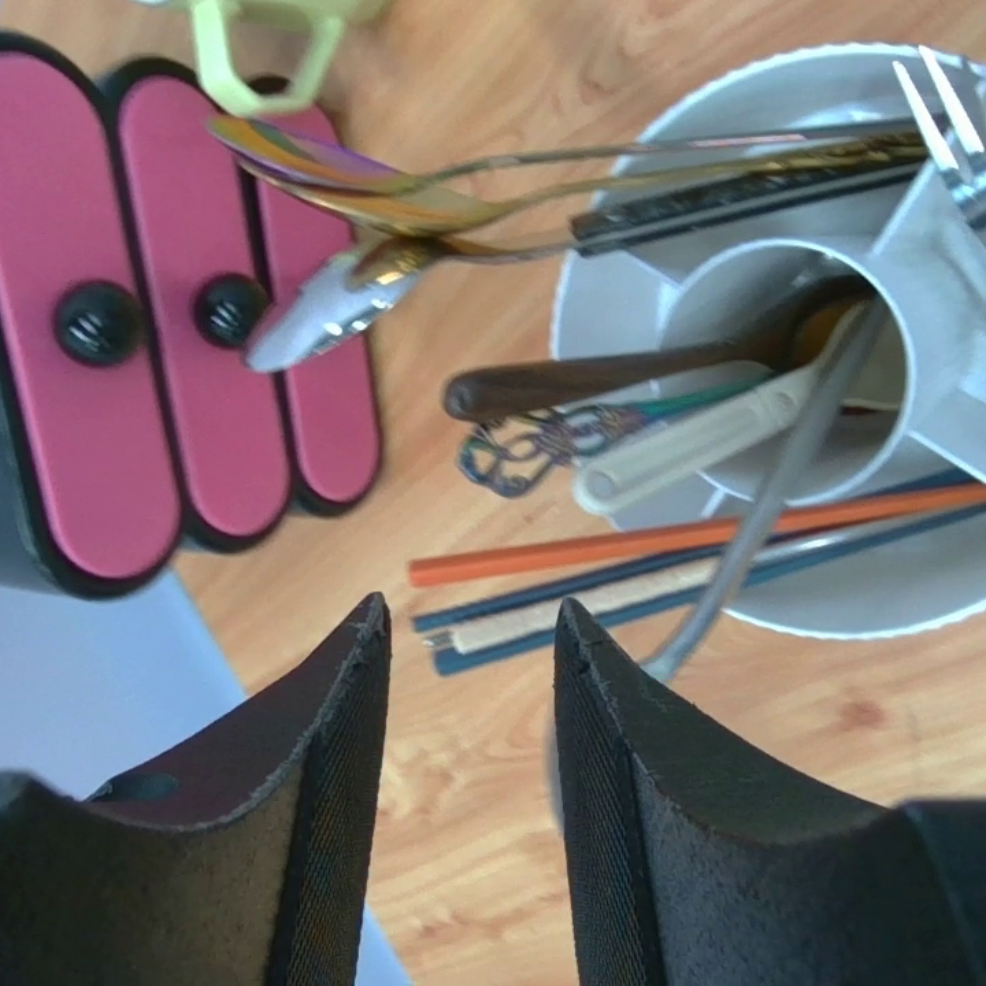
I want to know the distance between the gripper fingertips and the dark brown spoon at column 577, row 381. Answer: Approximately 7.7 centimetres
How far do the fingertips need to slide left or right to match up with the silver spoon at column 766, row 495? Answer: 7.2 centimetres to the right
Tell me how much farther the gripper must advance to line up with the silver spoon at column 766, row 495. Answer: Approximately 6.1 centimetres
